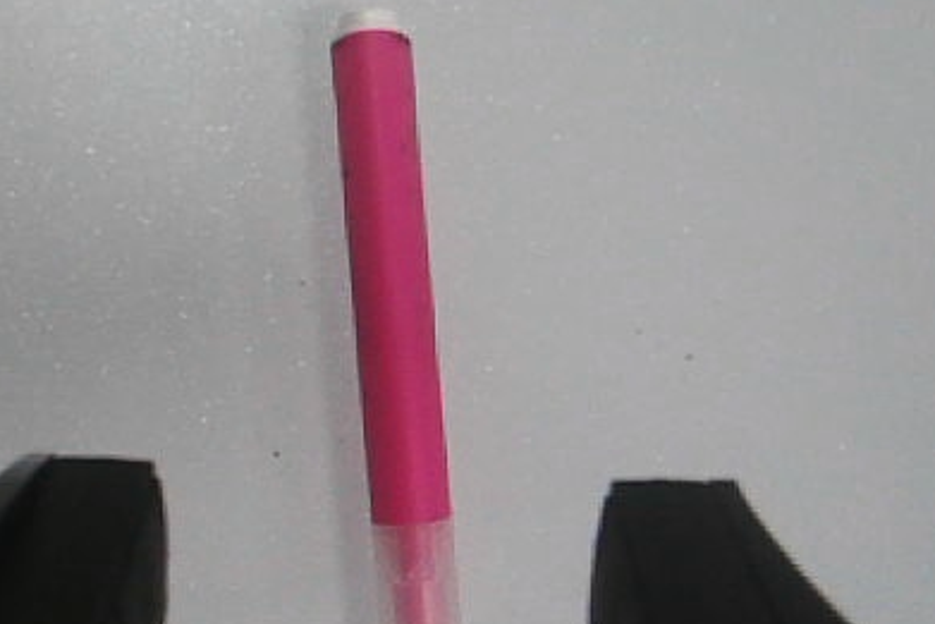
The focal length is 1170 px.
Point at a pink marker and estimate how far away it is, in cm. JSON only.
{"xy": [374, 49], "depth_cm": 22.0}
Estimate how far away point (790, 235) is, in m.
0.241
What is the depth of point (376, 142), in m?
0.219
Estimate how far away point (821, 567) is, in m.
0.234
